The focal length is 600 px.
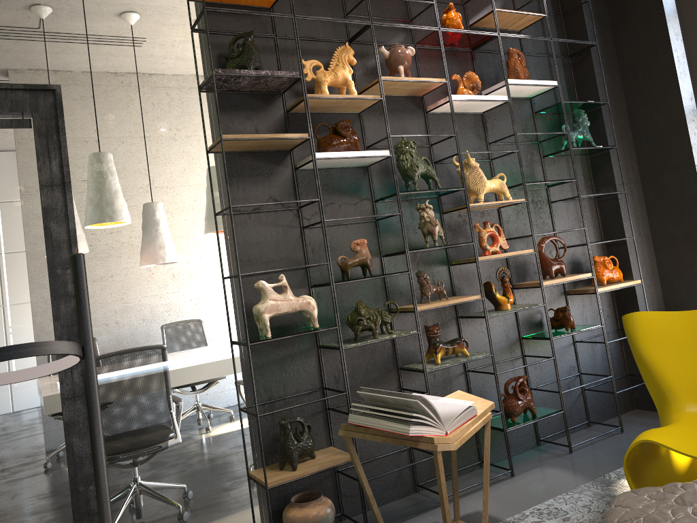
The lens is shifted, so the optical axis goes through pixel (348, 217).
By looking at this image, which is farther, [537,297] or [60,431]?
[537,297]

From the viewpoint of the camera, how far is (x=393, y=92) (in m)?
3.80

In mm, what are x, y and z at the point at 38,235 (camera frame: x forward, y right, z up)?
(2845, -1465, -82)

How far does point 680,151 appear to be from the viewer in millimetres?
4348

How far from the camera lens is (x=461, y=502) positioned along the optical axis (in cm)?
328

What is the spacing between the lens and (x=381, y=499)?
339 cm

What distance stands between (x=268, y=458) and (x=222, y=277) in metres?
0.97

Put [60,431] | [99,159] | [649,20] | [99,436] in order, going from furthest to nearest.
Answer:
[649,20], [99,159], [60,431], [99,436]

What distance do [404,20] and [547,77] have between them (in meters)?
1.31

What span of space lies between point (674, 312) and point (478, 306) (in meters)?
1.16

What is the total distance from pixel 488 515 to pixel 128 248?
2.27 m

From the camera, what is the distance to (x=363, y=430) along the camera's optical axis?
2.78 m

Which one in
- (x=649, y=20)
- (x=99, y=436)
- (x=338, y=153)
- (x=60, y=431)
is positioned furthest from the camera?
(x=649, y=20)

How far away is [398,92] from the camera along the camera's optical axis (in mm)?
3795

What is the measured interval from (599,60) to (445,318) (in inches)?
94.5

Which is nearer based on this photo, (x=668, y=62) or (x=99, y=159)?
(x=99, y=159)

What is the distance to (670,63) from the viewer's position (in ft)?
14.3

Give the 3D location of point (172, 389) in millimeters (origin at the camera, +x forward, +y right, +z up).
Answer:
(3005, -878, -858)

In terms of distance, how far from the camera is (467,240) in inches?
156

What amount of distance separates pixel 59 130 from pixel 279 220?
46.7 inches

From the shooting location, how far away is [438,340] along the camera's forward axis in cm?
350

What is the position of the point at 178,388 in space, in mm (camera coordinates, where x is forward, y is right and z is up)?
(3021, -852, -856)

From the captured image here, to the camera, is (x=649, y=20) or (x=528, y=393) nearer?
(x=528, y=393)
